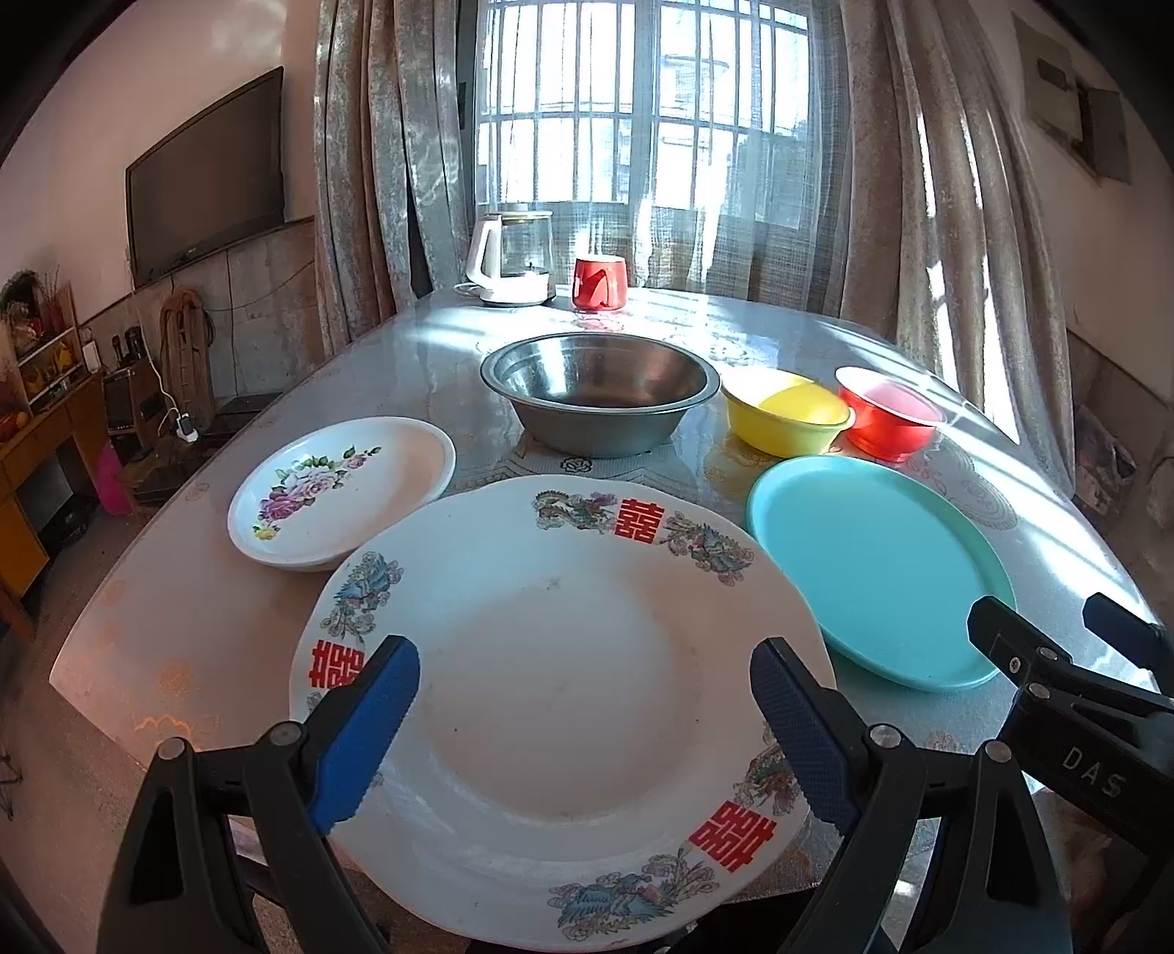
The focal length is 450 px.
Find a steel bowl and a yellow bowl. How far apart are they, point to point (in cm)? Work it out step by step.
Steel bowl: pixel (588, 392), depth ≈ 38.4 cm
Yellow bowl: pixel (800, 432), depth ≈ 29.5 cm
Gap across the image ≈ 15.9 cm
Depth gap = 38.4 - 29.5 = 8.9 cm
Straight-line distance = √(gap across the image² + depth gap²) = √(15.9² + 8.9²) = 18.2 cm
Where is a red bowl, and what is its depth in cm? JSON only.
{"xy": [899, 422], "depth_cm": 30.0}
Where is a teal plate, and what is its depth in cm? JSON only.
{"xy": [890, 568], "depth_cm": 23.0}
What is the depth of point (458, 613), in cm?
19.1
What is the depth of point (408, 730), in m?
0.145
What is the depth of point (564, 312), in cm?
66.3
